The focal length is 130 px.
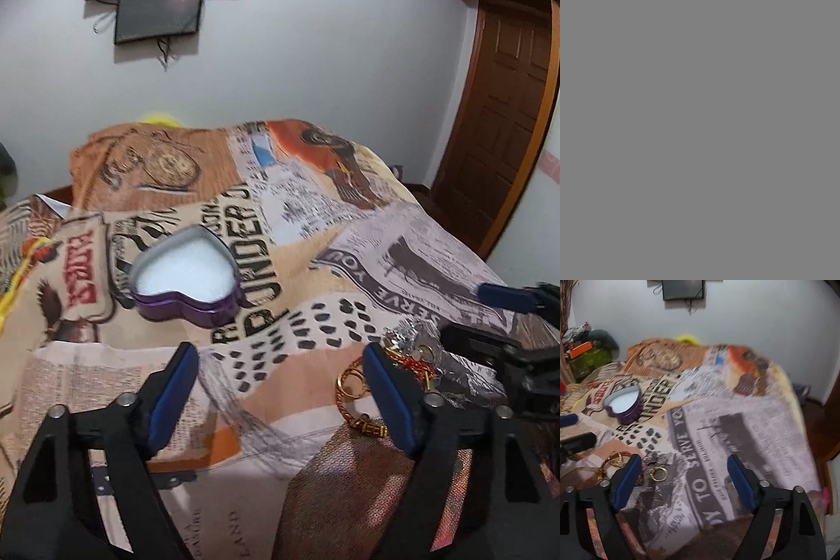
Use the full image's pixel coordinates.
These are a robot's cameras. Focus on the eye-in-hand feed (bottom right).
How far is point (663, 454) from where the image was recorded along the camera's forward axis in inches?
6.65

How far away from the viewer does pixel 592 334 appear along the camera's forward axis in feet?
2.915

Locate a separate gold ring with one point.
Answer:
(658, 473)

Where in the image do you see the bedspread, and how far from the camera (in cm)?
(752,435), 23.1 cm

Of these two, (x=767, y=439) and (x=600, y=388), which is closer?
(x=767, y=439)

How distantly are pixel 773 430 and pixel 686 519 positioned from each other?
0.748 ft

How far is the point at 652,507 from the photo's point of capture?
0.106 meters

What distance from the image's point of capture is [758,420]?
263 mm

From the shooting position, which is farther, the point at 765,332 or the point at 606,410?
the point at 765,332

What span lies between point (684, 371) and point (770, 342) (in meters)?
1.272

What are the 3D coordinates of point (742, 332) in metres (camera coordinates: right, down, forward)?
(0.461, -0.887, 1.094)

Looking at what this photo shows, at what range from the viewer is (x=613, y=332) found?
1.141 meters

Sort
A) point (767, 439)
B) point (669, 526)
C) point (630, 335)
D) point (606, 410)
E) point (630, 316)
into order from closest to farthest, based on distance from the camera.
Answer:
point (669, 526), point (767, 439), point (606, 410), point (630, 316), point (630, 335)

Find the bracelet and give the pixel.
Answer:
[613,462]

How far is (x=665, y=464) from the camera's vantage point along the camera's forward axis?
6.14 inches

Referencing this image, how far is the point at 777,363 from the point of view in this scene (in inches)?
49.23

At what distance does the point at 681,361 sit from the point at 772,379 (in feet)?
1.394

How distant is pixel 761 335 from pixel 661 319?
105.6cm

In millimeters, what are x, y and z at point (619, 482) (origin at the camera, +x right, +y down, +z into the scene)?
(-49, 40, 65)

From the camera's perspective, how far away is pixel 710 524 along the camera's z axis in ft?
0.307

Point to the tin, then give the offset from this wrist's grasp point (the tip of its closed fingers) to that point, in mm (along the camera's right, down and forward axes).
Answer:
(624, 407), offset (-149, -67, 128)
